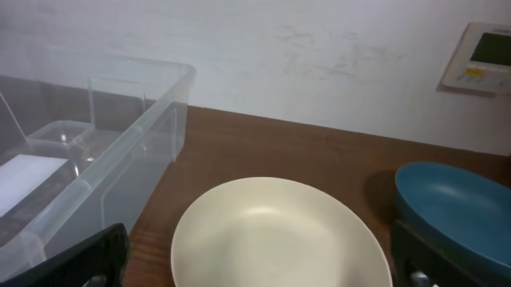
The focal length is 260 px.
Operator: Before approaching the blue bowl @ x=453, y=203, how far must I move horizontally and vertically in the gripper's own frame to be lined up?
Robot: Right 0.311 m, down 0.182 m.
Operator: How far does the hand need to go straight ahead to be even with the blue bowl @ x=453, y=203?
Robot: 0.255 m.
